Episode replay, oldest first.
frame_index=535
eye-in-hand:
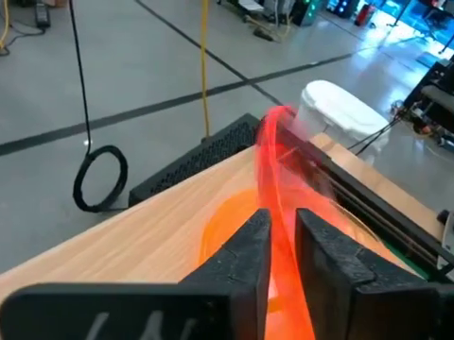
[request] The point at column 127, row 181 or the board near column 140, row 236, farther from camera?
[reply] the point at column 127, row 181
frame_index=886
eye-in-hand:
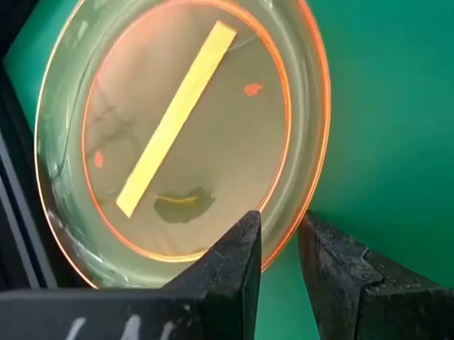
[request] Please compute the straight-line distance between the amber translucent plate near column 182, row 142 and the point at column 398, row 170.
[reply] 0.09 m
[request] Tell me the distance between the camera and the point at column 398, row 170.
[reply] 0.09 m
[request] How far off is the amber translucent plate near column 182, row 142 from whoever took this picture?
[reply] 0.14 m
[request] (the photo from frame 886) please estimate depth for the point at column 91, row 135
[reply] 0.17 m
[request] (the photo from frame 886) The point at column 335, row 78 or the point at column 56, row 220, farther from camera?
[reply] the point at column 56, row 220
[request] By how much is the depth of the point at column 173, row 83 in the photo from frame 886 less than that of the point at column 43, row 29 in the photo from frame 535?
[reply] 2.10 m
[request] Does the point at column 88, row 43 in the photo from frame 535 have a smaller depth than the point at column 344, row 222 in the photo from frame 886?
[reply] no
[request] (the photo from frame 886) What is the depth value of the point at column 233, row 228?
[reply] 0.09 m
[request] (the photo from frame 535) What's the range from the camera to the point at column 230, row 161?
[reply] 0.26 m
